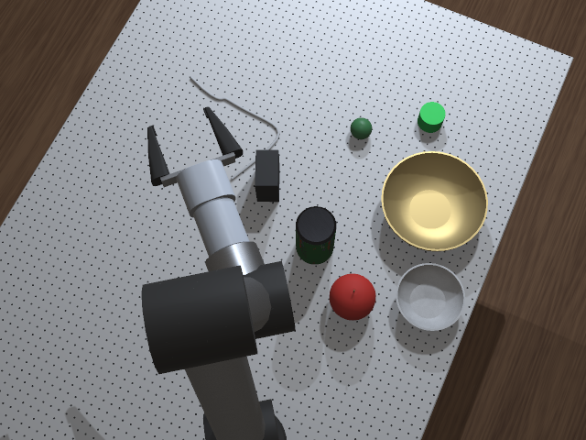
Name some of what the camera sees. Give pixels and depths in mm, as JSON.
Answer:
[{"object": "can", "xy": [315, 235], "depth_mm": 1261}]

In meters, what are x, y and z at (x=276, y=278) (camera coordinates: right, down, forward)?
(-0.019, 0.071, 0.956)

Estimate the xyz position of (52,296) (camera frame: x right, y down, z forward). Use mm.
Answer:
(-414, 132, 1357)

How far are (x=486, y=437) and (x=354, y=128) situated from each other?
99.3cm

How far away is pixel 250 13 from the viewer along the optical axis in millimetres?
1540

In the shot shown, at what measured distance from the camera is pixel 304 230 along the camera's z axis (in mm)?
1264

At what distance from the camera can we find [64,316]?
134.6 centimetres

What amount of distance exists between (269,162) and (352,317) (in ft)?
0.977

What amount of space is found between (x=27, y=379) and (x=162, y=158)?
1.697 ft

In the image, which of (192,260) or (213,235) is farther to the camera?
(192,260)

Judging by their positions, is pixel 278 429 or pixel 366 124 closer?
pixel 278 429

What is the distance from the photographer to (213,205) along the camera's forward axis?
0.998m

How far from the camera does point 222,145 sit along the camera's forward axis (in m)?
1.043

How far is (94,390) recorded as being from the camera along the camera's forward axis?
1304 mm

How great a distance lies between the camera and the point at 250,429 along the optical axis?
99.9 cm

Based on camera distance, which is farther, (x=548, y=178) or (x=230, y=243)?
(x=548, y=178)

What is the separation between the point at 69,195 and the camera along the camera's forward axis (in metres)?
1.418

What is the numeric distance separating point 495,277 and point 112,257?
45.27 inches
